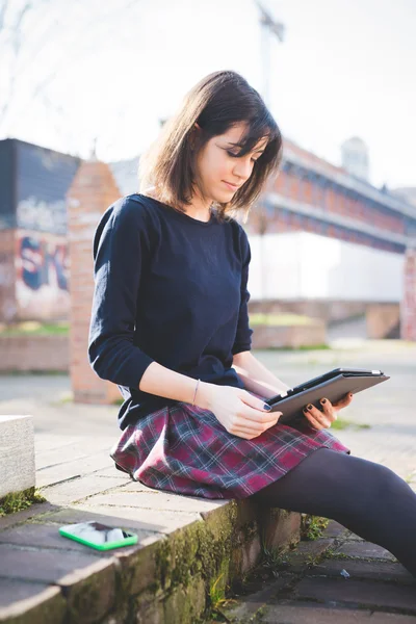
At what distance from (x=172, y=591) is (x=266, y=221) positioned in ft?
65.3

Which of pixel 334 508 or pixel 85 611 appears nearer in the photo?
pixel 85 611

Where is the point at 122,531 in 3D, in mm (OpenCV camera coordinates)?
(-213, 546, 1793)

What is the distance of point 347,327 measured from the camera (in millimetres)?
31203

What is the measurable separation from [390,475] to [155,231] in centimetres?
105

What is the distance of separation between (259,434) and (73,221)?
6.07 m

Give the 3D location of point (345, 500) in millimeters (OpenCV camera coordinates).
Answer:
(412, 564, 2160)

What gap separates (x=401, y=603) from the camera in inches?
83.2

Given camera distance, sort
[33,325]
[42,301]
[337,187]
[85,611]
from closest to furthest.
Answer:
[85,611], [33,325], [42,301], [337,187]

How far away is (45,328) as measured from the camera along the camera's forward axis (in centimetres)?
1585

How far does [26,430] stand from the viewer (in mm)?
2336

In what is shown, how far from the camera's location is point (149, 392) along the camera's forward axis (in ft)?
7.39

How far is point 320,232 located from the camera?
84.8 ft

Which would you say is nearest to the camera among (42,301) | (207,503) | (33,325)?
(207,503)

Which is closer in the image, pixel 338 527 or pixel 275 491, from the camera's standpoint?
pixel 275 491

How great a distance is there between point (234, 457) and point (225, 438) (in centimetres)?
7

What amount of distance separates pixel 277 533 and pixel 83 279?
5592 mm

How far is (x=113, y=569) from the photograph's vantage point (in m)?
1.63

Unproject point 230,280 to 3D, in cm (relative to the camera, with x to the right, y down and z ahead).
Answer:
(8, -11, 250)

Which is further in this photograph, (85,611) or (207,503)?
(207,503)

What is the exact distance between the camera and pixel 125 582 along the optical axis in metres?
1.68

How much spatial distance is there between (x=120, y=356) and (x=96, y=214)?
5.68 m

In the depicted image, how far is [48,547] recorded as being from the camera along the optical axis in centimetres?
177
